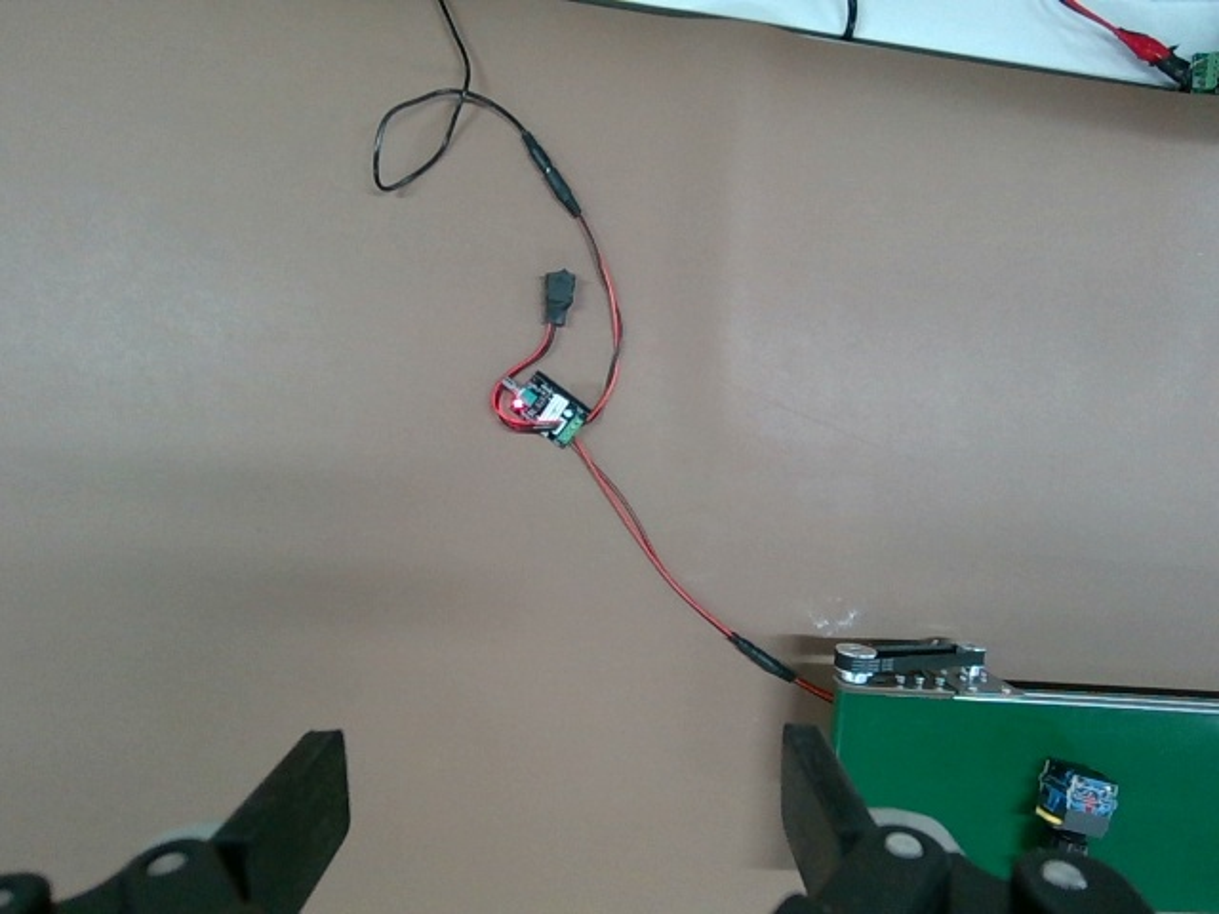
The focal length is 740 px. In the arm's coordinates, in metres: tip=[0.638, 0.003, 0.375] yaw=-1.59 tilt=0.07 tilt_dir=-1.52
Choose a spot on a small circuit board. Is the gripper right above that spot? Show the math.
Small circuit board: at (539, 400)
Going straight down, the gripper lands at: (566, 507)
Error right in the picture ≈ -0.018 m
Error up in the picture ≈ 0.079 m
Picture right, in the arm's axes = (cos(yaw), sin(yaw)) = (cos(-1.59), sin(-1.59)) = (-0.019, -1.000)
Picture up, in the arm's axes = (-sin(yaw), cos(yaw)) = (1.000, -0.019)
Move = error right * picture right + error up * picture up = -0.018 * (-0.019, -1.000) + 0.079 * (1.000, -0.019) = (0.079, 0.016) m
Target = tip + move = (0.638, 0.003) + (0.079, 0.016) = (0.717, 0.019) m
Distance to move = sqrt(0.079^2 + 0.016^2) = 0.081 m
Lined up (within 0.02 m)? 0.081 >= 0.02, so no
